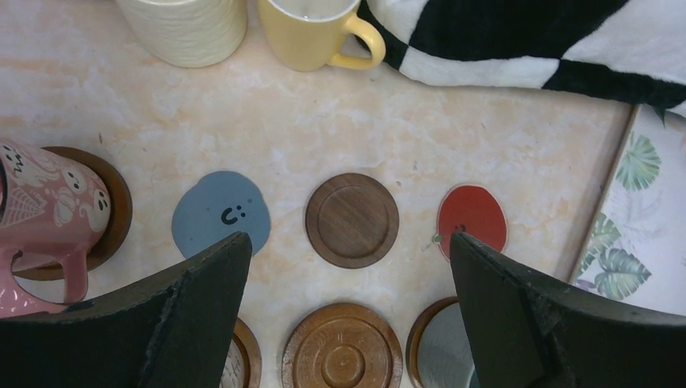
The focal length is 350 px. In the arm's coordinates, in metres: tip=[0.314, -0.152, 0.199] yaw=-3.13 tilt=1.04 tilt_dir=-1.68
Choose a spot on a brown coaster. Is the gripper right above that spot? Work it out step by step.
Brown coaster: pixel (351, 213)
Spot straight below the gripper: (310, 244)
Gap right in the image ≈ 0.038 m
Gap up in the image ≈ 0.029 m
Image right, in the arm's axes = (cos(yaw), sin(yaw)) = (cos(-3.13), sin(-3.13)) = (-1.000, -0.012)
Image up, in the arm's axes = (-sin(yaw), cos(yaw)) = (0.012, -1.000)
Move = gap right * image right + gap up * image up = 0.038 * (-1.000, -0.012) + 0.029 * (0.012, -1.000) = (-0.038, -0.029) m
Target = tip + move = (0.314, -0.152) + (-0.038, -0.029) = (0.276, -0.181) m
Distance to move = sqrt((-0.038)^2 + (-0.029)^2) = 0.048 m
Lined up (within 0.02 m)? 0.048 >= 0.02, so no
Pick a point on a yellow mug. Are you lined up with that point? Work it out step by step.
Yellow mug: pixel (308, 26)
Spot straight below the gripper: (310, 244)
Gap right in the image ≈ -0.012 m
Gap up in the image ≈ 0.154 m
Image right, in the arm's axes = (cos(yaw), sin(yaw)) = (cos(-3.13), sin(-3.13)) = (-1.000, -0.012)
Image up, in the arm's axes = (-sin(yaw), cos(yaw)) = (0.012, -1.000)
Move = gap right * image right + gap up * image up = -0.012 * (-1.000, -0.012) + 0.154 * (0.012, -1.000) = (0.014, -0.154) m
Target = tip + move = (0.314, -0.152) + (0.014, -0.154) = (0.328, -0.306) m
Distance to move = sqrt(0.014^2 + (-0.154)^2) = 0.155 m
Lined up (within 0.02 m)? 0.155 >= 0.02, so no
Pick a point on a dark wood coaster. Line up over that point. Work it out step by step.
Dark wood coaster: pixel (48, 272)
Spot straight below the gripper: (310, 244)
Gap right in the image ≈ -0.209 m
Gap up in the image ≈ -0.024 m
Image right, in the arm's axes = (cos(yaw), sin(yaw)) = (cos(-3.13), sin(-3.13)) = (-1.000, -0.012)
Image up, in the arm's axes = (-sin(yaw), cos(yaw)) = (0.012, -1.000)
Move = gap right * image right + gap up * image up = -0.209 * (-1.000, -0.012) + (-0.024) * (0.012, -1.000) = (0.209, 0.027) m
Target = tip + move = (0.314, -0.152) + (0.209, 0.027) = (0.523, -0.125) m
Distance to move = sqrt(0.209^2 + 0.027^2) = 0.211 m
Lined up to begin with (within 0.02 m)? 0.211 >= 0.02, so no
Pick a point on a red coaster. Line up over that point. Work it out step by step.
Red coaster: pixel (470, 213)
Spot straight below the gripper: (310, 244)
Gap right in the image ≈ 0.164 m
Gap up in the image ≈ 0.032 m
Image right, in the arm's axes = (cos(yaw), sin(yaw)) = (cos(-3.13), sin(-3.13)) = (-1.000, -0.012)
Image up, in the arm's axes = (-sin(yaw), cos(yaw)) = (0.012, -1.000)
Move = gap right * image right + gap up * image up = 0.164 * (-1.000, -0.012) + 0.032 * (0.012, -1.000) = (-0.164, -0.034) m
Target = tip + move = (0.314, -0.152) + (-0.164, -0.034) = (0.150, -0.186) m
Distance to move = sqrt((-0.164)^2 + (-0.034)^2) = 0.167 m
Lined up to begin with (within 0.02 m)? 0.167 >= 0.02, so no
